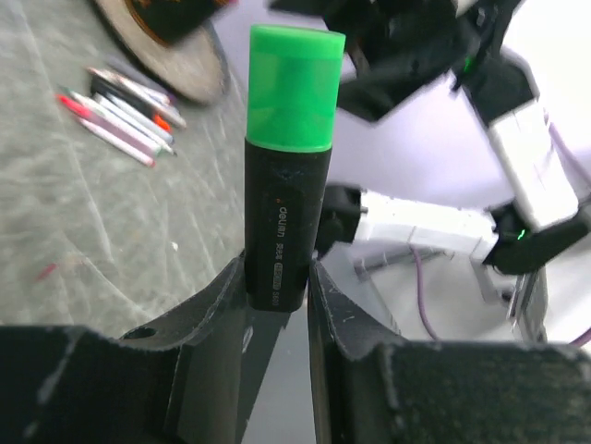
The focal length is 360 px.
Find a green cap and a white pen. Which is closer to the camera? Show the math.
Green cap: pixel (296, 62), depth ~ 9.2 cm
White pen: pixel (102, 133), depth ~ 35.2 cm
Depths: 9.2 < 35.2
Answer: green cap
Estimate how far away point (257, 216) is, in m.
0.12
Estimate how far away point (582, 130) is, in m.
0.66
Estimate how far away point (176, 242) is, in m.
0.40
